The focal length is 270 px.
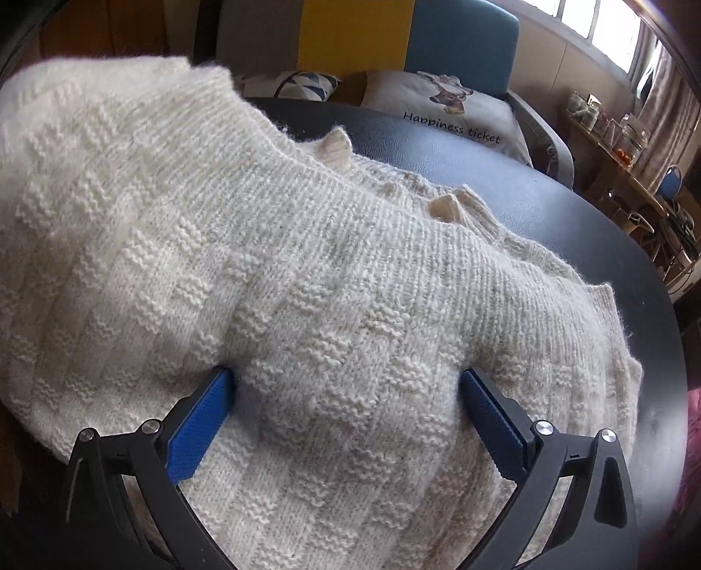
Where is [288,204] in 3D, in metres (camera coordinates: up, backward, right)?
(0.046, -0.127, -0.029)

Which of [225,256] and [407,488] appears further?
[225,256]

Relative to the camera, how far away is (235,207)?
0.119m

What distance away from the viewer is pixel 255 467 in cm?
9.3

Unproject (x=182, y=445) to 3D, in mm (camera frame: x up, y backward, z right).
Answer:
(-46, -63, -51)

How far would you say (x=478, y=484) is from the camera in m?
0.085

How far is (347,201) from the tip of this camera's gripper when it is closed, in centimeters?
8.6

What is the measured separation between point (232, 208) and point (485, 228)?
0.168 metres

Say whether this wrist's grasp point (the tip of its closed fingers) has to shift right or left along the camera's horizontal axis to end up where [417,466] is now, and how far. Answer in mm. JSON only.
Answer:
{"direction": "right", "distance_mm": 27}

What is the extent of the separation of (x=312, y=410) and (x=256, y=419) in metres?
0.026

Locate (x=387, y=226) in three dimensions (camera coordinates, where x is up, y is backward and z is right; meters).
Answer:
(0.035, -0.131, 0.020)

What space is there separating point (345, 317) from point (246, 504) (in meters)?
0.092

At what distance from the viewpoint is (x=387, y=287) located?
116 mm

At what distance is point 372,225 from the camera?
13.0 centimetres

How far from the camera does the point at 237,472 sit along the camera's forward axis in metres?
0.090

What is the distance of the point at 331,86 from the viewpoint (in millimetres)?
593

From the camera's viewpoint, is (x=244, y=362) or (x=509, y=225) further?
(x=509, y=225)

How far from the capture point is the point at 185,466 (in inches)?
2.38

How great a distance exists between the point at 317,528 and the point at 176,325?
0.346ft

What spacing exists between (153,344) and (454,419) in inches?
5.23

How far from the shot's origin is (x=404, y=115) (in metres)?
0.538

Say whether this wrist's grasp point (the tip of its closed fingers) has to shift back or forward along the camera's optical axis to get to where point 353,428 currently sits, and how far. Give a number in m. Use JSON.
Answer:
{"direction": "back", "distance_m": 0.036}

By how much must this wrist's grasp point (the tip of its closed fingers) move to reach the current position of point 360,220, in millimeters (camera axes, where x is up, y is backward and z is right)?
(74, -1, 6)

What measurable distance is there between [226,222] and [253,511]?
13.1cm

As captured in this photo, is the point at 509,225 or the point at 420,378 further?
the point at 509,225
